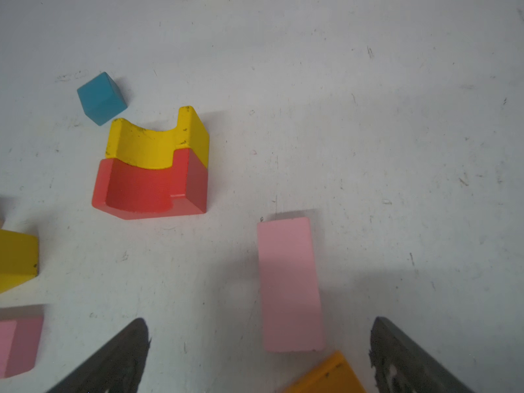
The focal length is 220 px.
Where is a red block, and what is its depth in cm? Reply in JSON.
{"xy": [135, 193], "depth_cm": 14.3}
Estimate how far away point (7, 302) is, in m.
0.156
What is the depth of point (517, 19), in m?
0.145
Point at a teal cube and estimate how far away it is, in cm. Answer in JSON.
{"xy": [102, 101], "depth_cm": 17.9}
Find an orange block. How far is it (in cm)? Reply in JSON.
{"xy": [331, 377], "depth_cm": 10.4}
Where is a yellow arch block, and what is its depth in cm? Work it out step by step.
Location: (144, 148)
Edges: (108, 139), (208, 136)
Apparent size = √((208 − 108)² + (139 − 136)²) = 100 px
Real size ≈ 6.5 cm
Depth = focal length × real size / apparent size = 220 × 6.5 / 100 = 14.3 cm
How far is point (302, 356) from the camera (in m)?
0.111
